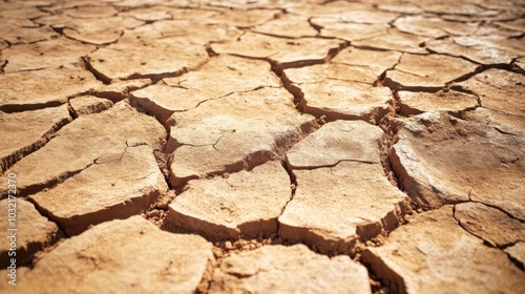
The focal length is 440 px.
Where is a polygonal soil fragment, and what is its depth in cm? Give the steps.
Position in the image: (234, 133)
Edges: (168, 150), (312, 117)
Size in the image = √((312 − 168)² + (150 − 117)²) = 148 px
True size ≈ 19.0 cm
Depth = focal length × true size ÷ size in the image = 440 × 19.0 ÷ 148 = 56.5 cm
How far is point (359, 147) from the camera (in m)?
0.542
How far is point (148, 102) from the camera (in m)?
0.628
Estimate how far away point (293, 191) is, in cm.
48.4
